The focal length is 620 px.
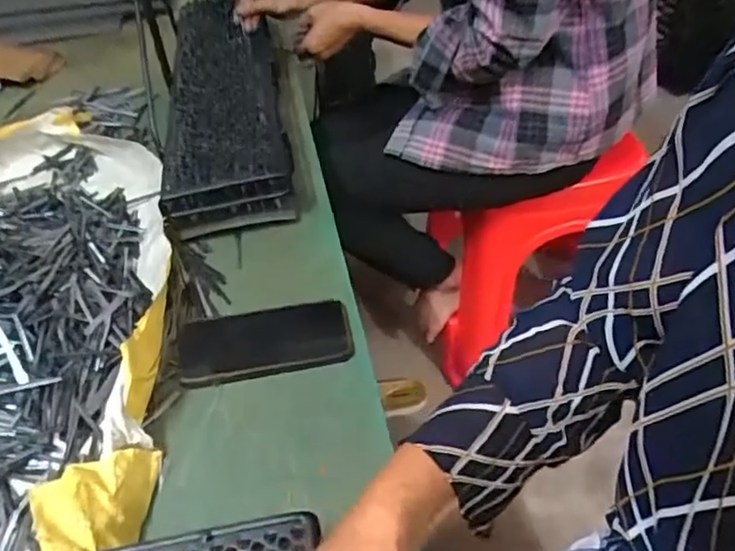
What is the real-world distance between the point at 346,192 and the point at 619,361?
0.669m

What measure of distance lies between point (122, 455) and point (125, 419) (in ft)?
0.098

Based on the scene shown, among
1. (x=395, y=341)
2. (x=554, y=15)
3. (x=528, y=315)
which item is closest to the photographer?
(x=528, y=315)

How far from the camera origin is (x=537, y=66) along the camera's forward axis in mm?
821

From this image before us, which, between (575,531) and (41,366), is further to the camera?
(575,531)

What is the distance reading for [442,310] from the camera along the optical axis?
1253 mm

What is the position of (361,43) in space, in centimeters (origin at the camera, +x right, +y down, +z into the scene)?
(-1.0, -35.5, 92.9)

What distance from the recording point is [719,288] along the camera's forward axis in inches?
10.60

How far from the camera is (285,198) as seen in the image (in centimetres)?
75.2

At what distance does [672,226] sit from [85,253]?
59.5cm

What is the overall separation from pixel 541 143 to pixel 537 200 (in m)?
0.166

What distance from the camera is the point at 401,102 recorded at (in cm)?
100.8

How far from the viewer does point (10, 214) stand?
725mm

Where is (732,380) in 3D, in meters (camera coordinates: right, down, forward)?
(0.159, 0.045, 0.276)

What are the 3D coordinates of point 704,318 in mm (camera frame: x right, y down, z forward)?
(150, 19, 281)

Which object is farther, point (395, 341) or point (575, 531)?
point (395, 341)

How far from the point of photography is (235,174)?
0.701 m

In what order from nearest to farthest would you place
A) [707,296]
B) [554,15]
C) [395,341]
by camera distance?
[707,296], [554,15], [395,341]

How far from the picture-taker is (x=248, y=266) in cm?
71.4

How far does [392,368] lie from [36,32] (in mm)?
1023

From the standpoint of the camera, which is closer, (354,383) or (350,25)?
(354,383)

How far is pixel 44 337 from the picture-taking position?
0.592 meters

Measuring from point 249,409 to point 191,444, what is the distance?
0.192 feet
